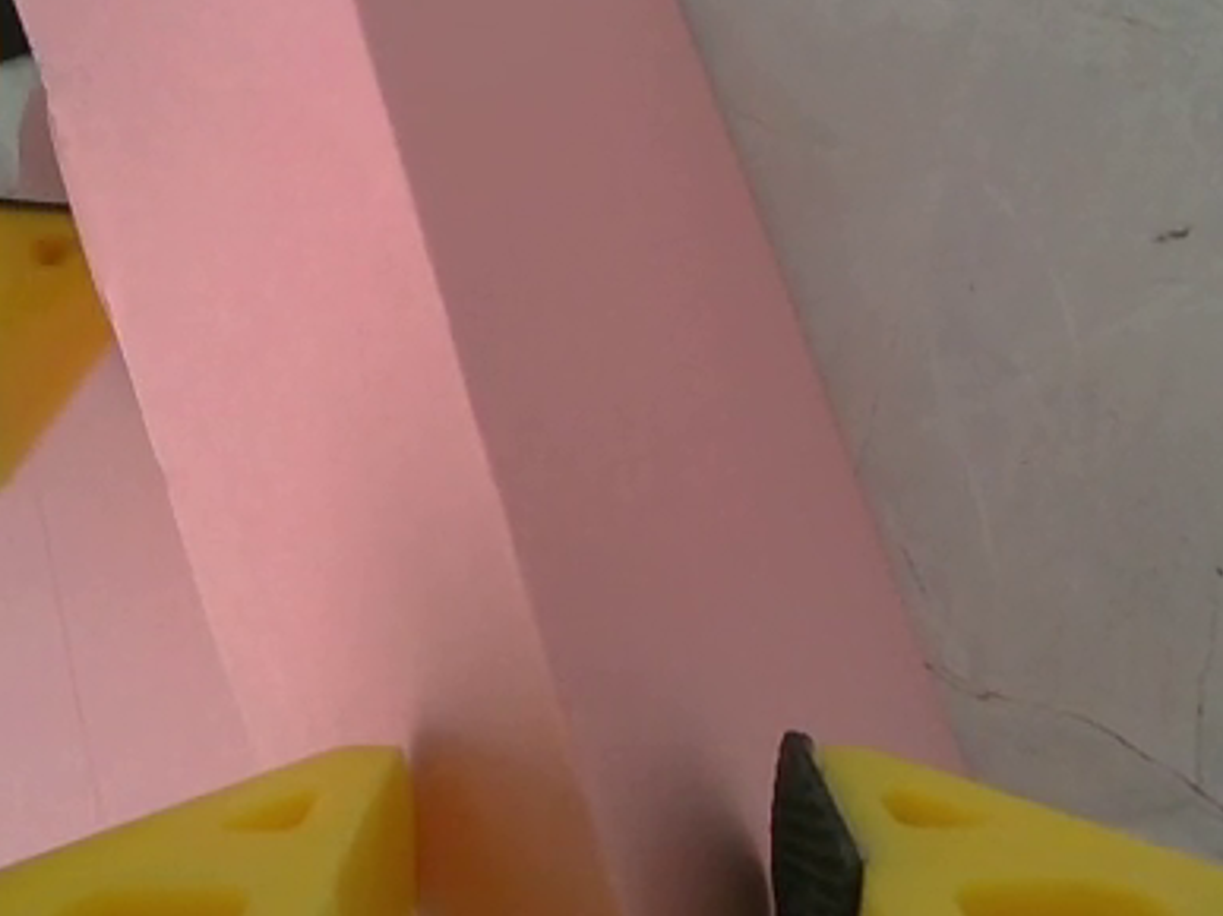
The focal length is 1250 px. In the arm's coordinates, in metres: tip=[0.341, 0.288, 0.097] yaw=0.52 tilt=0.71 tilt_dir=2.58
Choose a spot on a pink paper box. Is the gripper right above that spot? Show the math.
Pink paper box: pixel (516, 513)
Where the gripper would land: (602, 813)
Gap right in the image ≈ -0.005 m
Gap up in the image ≈ 0.023 m
Image right, in the arm's axes = (cos(yaw), sin(yaw)) = (cos(0.52), sin(0.52)) = (0.868, 0.497)
Image up, in the arm's axes = (-sin(yaw), cos(yaw)) = (-0.497, 0.868)
Move = gap right × image right + gap up × image up = -0.005 × (0.868, 0.497) + 0.023 × (-0.497, 0.868) = (-0.016, 0.017) m
Target = tip + move = (0.341, 0.288) + (-0.016, 0.017) = (0.325, 0.305) m
Length of the move = √((-0.016)² + 0.017²) = 0.023 m
Lined up (within 0.02 m)? 0.023 ≥ 0.02, so no
